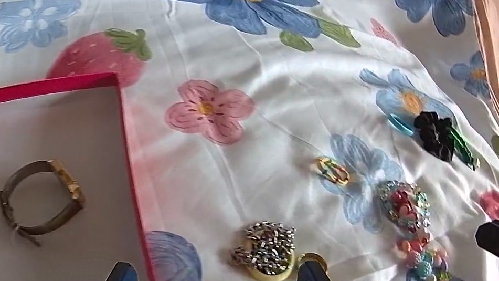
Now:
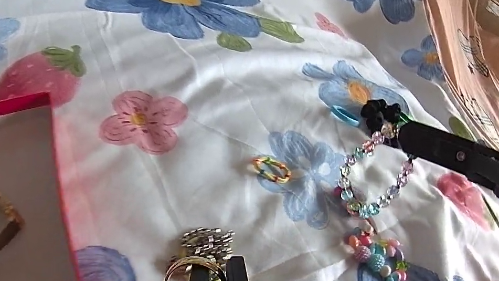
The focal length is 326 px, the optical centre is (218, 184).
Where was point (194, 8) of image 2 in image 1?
[256, 3]
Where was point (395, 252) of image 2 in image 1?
[441, 262]
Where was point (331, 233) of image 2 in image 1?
[385, 238]
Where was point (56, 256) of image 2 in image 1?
[120, 238]
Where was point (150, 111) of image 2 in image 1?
[217, 101]
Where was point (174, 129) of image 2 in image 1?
[240, 122]
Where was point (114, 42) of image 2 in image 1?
[180, 30]
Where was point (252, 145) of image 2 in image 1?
[314, 145]
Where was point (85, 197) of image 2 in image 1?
[151, 182]
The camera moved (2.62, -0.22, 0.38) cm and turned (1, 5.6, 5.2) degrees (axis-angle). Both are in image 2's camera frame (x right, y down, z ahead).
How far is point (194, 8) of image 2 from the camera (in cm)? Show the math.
In image 1: (256, 3)
Lens distortion: too large to triangulate
Depth ≈ 45.1 cm
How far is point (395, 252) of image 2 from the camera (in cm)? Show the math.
In image 1: (441, 262)
Lens distortion: too large to triangulate
Depth ≈ 25.2 cm
